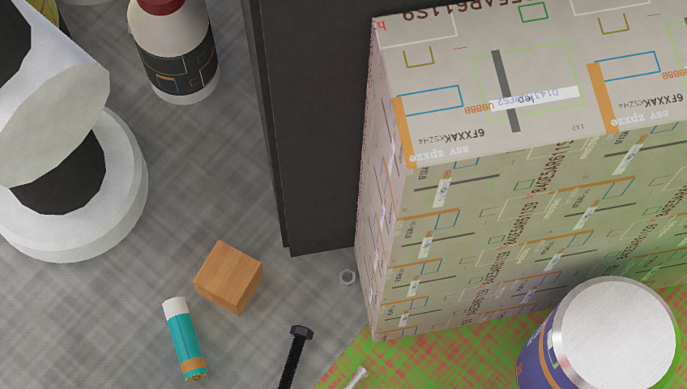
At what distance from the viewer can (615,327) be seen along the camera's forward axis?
21.77 inches

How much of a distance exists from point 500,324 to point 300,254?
132 mm

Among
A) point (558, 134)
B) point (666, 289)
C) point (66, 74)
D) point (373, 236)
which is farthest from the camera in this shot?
point (666, 289)

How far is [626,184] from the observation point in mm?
452

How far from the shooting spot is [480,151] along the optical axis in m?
0.384

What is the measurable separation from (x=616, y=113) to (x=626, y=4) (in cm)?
4.4

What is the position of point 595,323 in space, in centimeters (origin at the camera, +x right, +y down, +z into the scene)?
(12.8, 6.6, 55.3)

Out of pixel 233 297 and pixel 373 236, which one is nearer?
pixel 373 236

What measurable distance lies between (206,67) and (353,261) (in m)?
0.154

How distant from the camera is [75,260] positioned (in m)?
0.679

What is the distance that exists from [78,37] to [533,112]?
434 millimetres

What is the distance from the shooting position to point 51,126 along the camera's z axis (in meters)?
0.532

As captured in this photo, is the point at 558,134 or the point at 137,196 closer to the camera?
the point at 558,134

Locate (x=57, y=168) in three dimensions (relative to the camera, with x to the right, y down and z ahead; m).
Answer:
(-0.158, -0.014, 0.599)

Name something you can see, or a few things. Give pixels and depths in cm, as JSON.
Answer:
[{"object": "block", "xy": [228, 278], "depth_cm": 65.3}, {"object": "nut", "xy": [343, 273], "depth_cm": 68.1}]

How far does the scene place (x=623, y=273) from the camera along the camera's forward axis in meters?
0.620

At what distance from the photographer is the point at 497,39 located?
399 mm

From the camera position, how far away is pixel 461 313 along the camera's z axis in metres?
0.637
